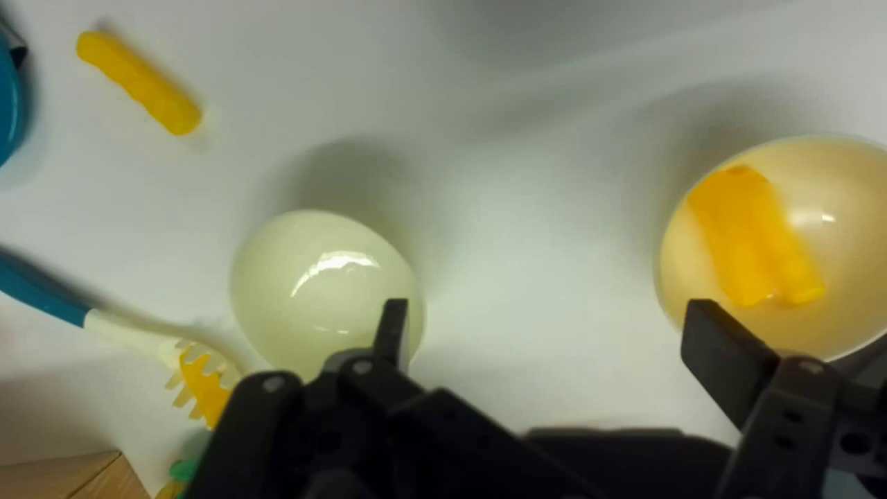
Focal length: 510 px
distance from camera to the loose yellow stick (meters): 0.207
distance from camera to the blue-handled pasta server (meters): 0.263
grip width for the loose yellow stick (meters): 0.016
